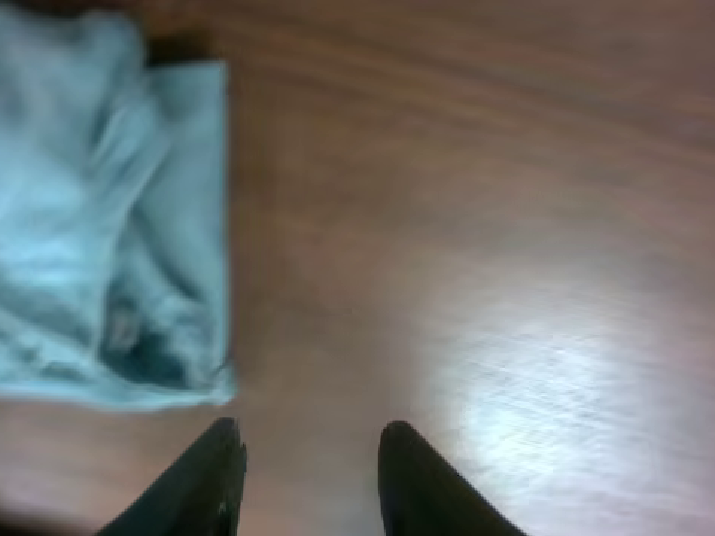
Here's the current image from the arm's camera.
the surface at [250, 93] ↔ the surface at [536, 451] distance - 25 centimetres
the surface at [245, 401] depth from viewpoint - 27 centimetres
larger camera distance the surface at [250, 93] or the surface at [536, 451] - the surface at [536, 451]
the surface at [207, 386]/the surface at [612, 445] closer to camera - the surface at [207, 386]
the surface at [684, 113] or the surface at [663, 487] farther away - the surface at [663, 487]
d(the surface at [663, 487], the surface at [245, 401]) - 24 centimetres
